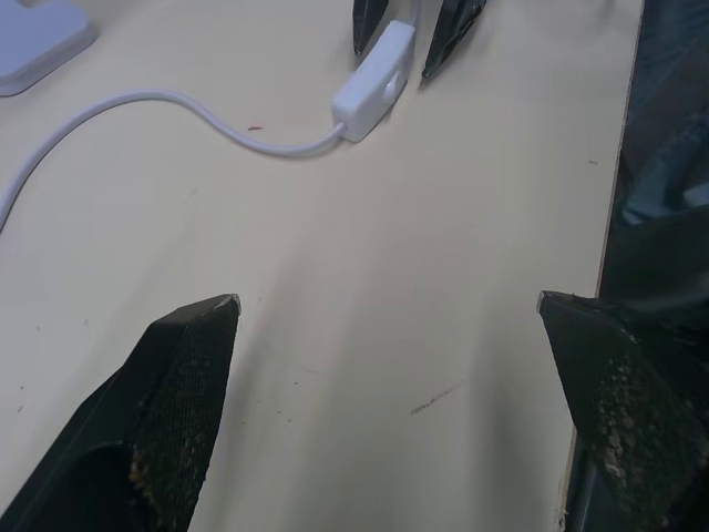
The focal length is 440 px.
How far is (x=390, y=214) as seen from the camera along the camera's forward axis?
0.17 metres

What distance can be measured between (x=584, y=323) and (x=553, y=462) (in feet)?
0.20

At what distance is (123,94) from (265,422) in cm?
18.2

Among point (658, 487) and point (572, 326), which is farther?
point (572, 326)

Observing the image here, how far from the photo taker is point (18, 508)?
0.174 ft

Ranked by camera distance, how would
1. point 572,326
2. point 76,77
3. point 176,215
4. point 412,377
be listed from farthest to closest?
point 76,77 → point 176,215 → point 412,377 → point 572,326

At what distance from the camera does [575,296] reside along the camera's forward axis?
0.09 meters

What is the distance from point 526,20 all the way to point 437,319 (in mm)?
188

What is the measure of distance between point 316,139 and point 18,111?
0.15m

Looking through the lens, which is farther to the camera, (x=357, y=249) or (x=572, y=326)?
(x=357, y=249)

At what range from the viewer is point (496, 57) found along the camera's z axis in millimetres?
221

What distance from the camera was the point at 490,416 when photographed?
0.13 meters

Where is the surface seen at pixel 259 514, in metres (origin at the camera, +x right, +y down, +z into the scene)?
(-0.026, 0.068, 0.119)

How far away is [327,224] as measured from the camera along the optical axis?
17.3 centimetres

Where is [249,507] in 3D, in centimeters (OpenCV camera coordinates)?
(-2.9, 6.6, 12.0)

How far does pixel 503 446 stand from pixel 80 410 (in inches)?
4.23

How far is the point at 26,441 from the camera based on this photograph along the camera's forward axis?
0.13 meters

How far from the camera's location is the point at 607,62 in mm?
215

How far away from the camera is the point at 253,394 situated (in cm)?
13.8

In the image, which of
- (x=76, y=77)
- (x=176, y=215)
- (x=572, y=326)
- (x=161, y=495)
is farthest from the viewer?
(x=76, y=77)

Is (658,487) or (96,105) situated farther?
(96,105)

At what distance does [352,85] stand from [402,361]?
12.2 cm

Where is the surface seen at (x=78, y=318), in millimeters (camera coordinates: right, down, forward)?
(-100, 18, 156)
